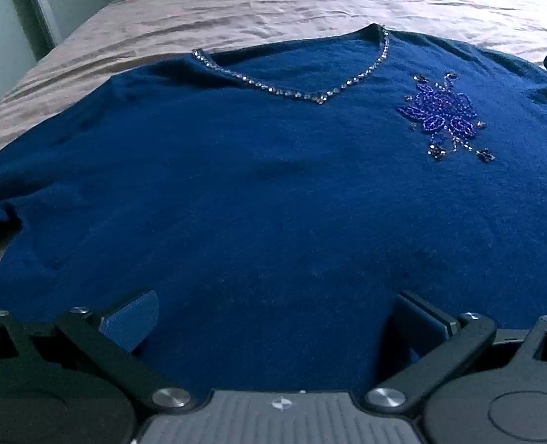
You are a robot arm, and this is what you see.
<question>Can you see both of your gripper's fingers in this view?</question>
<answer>Yes, both fingers are visible near the bottom of the view.</answer>
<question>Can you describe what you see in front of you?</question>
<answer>A dark blue top is spread out on a pale, wrinkled cloth. Its neckline is trimmed with shiny beads or stones, and there is a purple-blue beaded flower on the right side of the chest. My open gripper is visible along the bottom of the view.</answer>
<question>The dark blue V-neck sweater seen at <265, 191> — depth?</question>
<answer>7.9 inches</answer>
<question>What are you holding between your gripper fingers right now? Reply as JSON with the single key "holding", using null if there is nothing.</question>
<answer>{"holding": null}</answer>
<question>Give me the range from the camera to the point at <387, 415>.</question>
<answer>2.3 inches</answer>
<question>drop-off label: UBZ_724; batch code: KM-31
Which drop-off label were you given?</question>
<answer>UBZ_724</answer>
